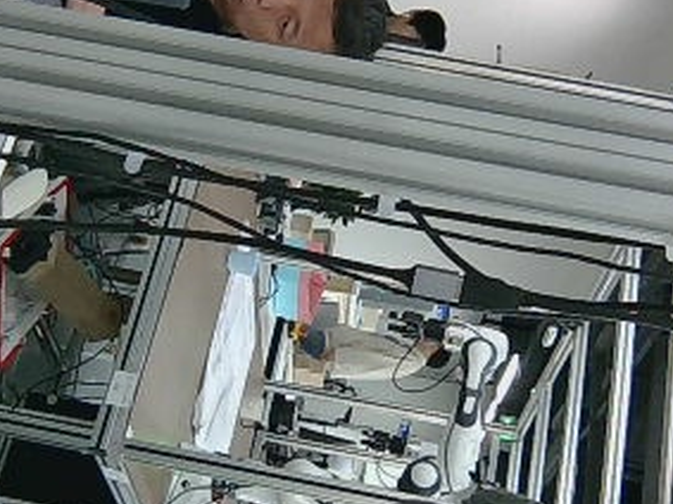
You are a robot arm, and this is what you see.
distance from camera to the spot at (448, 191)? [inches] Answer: 21.3 inches
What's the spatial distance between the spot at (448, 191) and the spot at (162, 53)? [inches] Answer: 6.3 inches
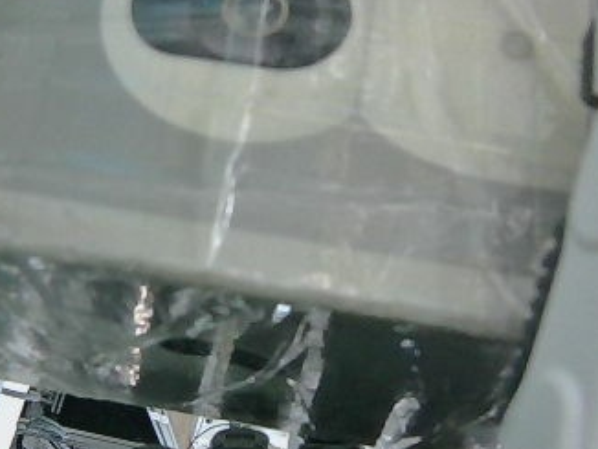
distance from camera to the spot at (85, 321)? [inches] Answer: 4.5 inches
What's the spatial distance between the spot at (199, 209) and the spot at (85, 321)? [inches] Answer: 1.1 inches
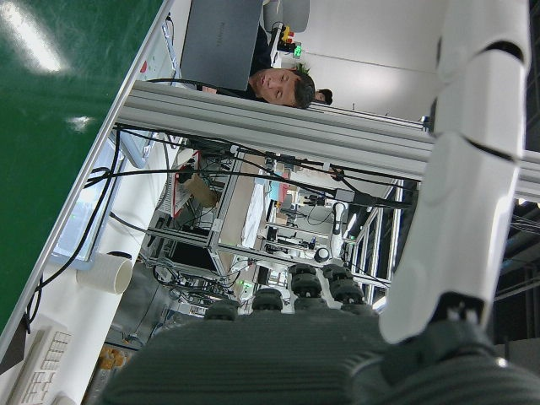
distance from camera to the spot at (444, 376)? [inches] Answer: 2.9 inches
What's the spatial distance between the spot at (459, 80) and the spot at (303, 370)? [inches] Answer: 2.9 inches
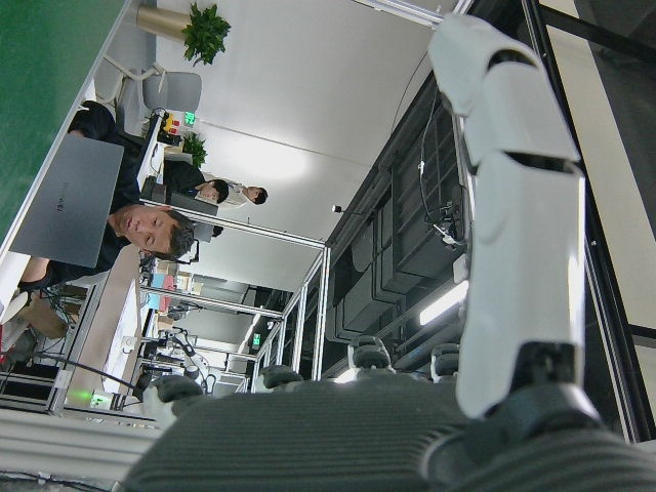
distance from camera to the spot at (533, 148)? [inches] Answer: 4.1 inches
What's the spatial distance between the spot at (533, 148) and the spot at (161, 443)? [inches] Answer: 3.9 inches
